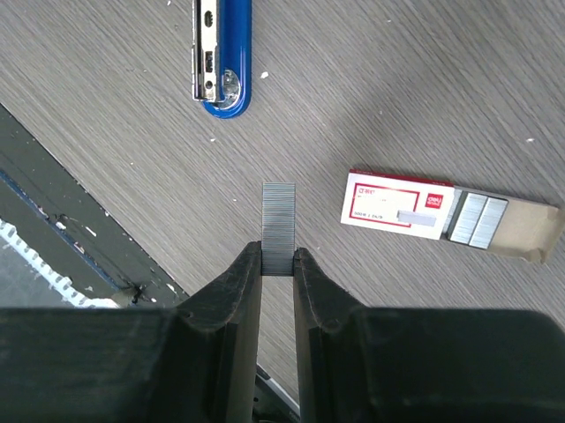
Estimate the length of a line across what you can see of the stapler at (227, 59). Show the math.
True span ≈ 3.7 cm
Edge pixels: (192, 59), (250, 59)
Apparent span = 250 − 192 = 58 px
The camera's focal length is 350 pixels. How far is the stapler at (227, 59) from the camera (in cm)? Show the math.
Depth = focal length × true span / apparent span = 350 × 3.7 / 58 = 22.3 cm
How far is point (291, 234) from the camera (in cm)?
13.6
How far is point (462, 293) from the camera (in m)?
0.259
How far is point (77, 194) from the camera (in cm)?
31.3
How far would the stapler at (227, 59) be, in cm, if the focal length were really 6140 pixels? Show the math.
Depth = focal length × true span / apparent span = 6140 × 3.7 / 58 = 391.7 cm
